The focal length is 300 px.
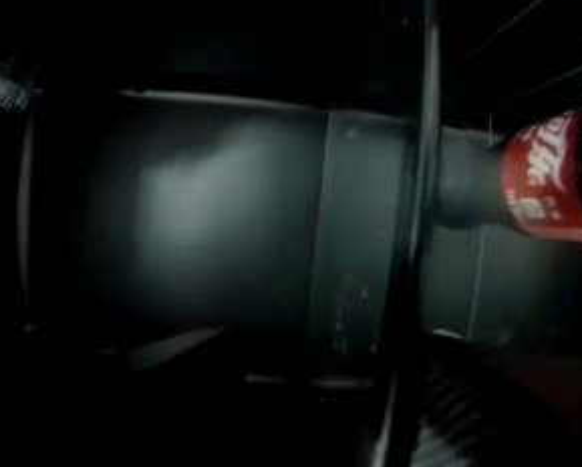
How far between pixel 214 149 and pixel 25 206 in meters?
0.23

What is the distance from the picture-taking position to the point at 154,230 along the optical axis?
29.4 cm

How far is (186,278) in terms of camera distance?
300 mm

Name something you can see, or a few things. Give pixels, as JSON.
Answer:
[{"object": "shelf", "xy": [409, 264]}, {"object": "cola bottle", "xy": [576, 176]}]

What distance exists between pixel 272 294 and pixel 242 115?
177 mm

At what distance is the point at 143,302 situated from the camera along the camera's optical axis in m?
0.30

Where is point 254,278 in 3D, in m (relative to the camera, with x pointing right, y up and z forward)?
(-0.035, -0.044, 0.299)

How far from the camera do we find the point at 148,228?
11.55 inches

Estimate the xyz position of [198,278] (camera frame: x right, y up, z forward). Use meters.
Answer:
(-0.091, -0.046, 0.300)

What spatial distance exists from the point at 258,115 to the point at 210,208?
10.1 centimetres

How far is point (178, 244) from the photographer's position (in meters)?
0.29

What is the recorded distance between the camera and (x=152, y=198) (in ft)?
0.95

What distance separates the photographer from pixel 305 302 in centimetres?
30.1

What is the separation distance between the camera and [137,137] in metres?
0.28
